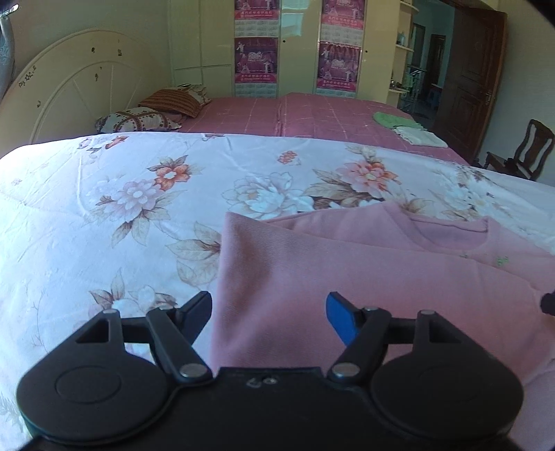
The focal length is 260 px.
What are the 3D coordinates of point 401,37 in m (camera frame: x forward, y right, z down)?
(1.831, 1.356, -2.057)

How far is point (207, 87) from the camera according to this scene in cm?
206.6

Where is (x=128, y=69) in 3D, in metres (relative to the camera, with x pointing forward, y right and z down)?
(1.209, -0.906, -1.055)

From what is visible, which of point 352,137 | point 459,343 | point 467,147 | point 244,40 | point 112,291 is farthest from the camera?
point 467,147

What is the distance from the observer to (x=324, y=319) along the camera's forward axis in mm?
186

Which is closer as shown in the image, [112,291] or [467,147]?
[112,291]

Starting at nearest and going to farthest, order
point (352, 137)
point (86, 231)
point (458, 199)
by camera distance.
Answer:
1. point (86, 231)
2. point (458, 199)
3. point (352, 137)

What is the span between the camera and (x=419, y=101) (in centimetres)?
361.7

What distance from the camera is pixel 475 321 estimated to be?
0.561 ft

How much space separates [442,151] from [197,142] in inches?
47.72

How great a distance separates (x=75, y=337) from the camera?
0.212 ft

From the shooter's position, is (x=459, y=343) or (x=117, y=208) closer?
(x=459, y=343)

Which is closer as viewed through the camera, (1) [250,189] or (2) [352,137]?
(1) [250,189]

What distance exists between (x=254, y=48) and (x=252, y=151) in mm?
2097

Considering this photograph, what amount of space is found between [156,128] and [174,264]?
3.777ft

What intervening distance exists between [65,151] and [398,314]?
0.601m

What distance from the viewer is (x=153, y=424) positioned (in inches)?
1.56

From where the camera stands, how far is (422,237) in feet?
0.823

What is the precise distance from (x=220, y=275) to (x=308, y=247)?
85mm

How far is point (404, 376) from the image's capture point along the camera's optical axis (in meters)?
0.053

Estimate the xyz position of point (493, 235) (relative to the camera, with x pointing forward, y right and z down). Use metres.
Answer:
(0.258, 0.306, -0.001)

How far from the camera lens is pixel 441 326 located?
0.076 meters

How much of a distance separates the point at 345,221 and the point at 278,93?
2.265 m
